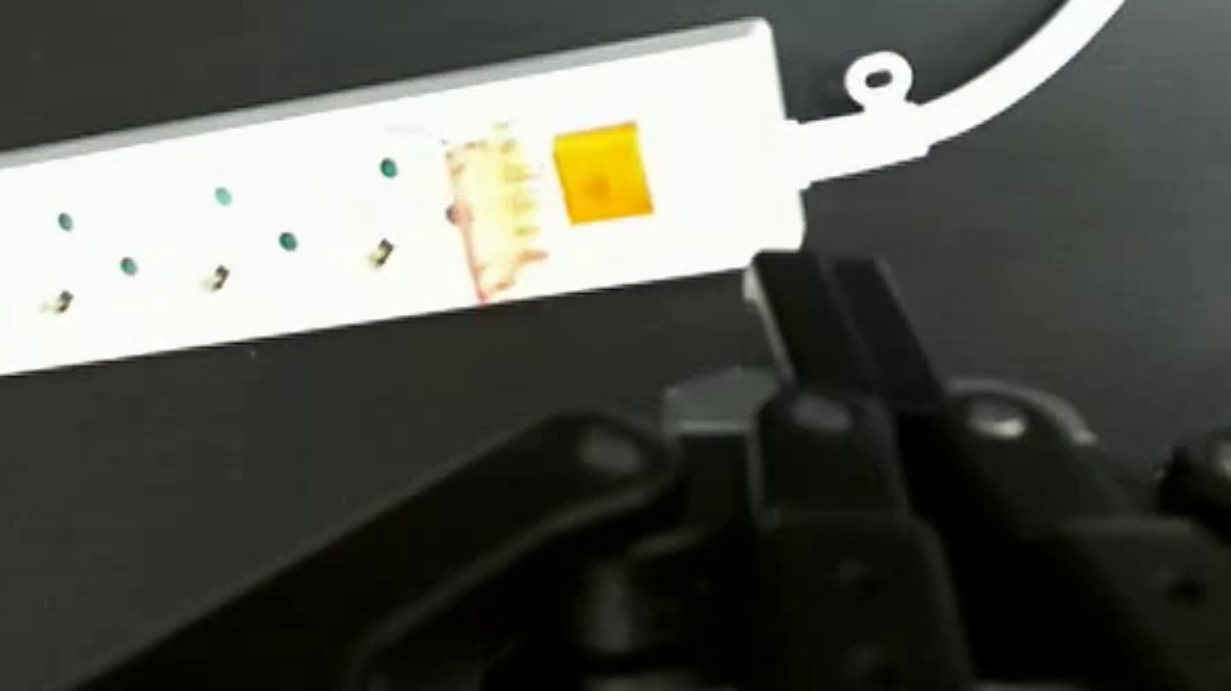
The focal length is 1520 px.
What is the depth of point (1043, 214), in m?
0.356
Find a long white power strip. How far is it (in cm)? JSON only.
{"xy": [555, 173], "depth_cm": 34.0}
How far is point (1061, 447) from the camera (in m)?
0.126
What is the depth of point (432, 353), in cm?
39.2
